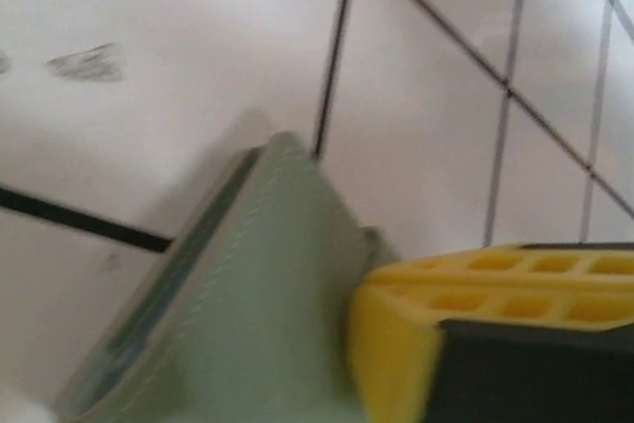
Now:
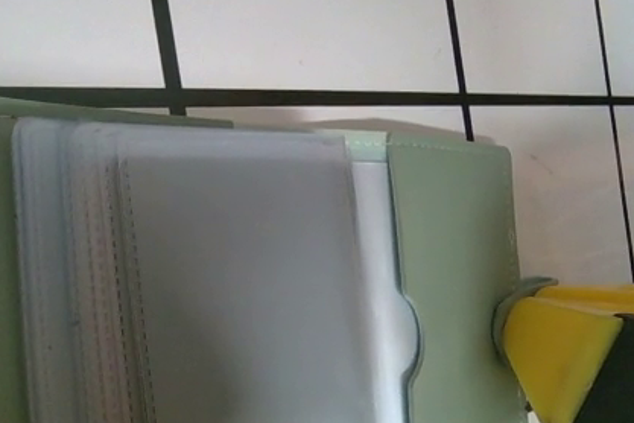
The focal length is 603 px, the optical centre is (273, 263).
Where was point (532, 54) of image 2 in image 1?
[619, 170]
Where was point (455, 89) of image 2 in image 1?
[589, 163]
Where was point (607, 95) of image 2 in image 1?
out of view
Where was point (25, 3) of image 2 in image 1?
[481, 13]
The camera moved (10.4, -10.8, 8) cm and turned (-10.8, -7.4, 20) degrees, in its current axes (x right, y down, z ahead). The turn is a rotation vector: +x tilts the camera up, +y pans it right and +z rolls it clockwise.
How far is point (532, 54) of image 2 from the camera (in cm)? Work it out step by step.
In image 1: (619, 170)
Lens distortion: small
Without the rotation = (619, 170) rotated by (10.8, 7.4, -20) degrees = (676, -113)
Parallax in y = -113 - 54 = -167 px
Pixels from centre = -113 - 263 = -376 px
Depth = (focal length * move down - pixels from centre * move ahead) / parallax = (603 * (-10.8) - (-376) * 8) / (-167) = (-6512.4 - (-3008)) / (-167) = -3504.4 / (-167) = 21.0 cm
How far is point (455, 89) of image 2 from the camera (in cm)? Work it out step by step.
In image 1: (589, 163)
Lens distortion: small
Without the rotation = (589, 163) rotated by (10.8, 7.4, -20) degrees = (638, -106)
Parallax in y = -106 - 89 = -195 px
Pixels from centre = -106 - 263 = -369 px
Depth = (focal length * move down - pixels from centre * move ahead) / parallax = (603 * (-10.8) - (-369) * 8) / (-195) = (-6512.4 - (-2952)) / (-195) = -3560.4 / (-195) = 18.3 cm
